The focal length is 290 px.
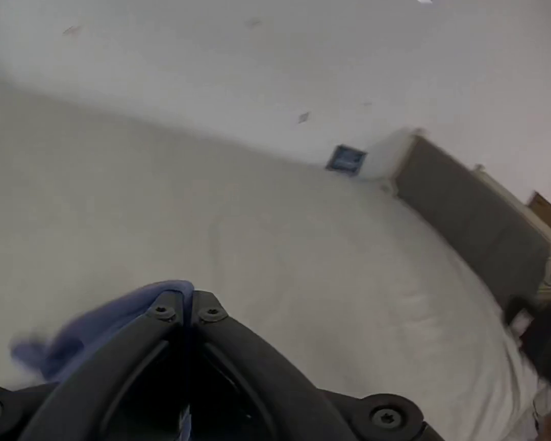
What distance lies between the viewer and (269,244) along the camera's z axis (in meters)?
0.663

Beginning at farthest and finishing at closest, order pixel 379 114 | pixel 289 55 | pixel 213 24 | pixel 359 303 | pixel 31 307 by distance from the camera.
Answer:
1. pixel 379 114
2. pixel 289 55
3. pixel 213 24
4. pixel 359 303
5. pixel 31 307

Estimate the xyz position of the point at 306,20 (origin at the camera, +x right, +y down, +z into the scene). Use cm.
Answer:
(16.2, -72.7, 91.9)

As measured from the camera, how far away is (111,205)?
0.514m

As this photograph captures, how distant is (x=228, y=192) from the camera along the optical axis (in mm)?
762

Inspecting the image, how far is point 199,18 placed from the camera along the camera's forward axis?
80.9 cm

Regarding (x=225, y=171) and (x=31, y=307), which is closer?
(x=31, y=307)

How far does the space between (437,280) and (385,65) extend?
35.03 inches

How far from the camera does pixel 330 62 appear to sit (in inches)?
41.42

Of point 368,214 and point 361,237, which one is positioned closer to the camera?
point 361,237

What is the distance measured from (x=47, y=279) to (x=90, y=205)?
0.197 m

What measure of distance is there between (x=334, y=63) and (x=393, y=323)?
37.40 inches

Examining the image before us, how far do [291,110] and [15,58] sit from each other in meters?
1.143

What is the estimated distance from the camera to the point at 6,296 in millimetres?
274

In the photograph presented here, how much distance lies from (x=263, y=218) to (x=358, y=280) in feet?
0.932

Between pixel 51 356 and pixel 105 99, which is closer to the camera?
pixel 51 356

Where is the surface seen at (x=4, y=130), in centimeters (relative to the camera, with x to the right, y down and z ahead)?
(-68.6, -20.8, 48.9)

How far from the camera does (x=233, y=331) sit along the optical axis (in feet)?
0.288

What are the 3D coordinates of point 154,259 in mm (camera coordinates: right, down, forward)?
(-206, 73, 475)

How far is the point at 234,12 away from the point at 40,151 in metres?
0.792

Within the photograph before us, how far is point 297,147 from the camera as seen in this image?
1247 millimetres

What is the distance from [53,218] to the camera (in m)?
0.411

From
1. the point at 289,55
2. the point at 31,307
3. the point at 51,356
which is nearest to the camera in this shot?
the point at 51,356
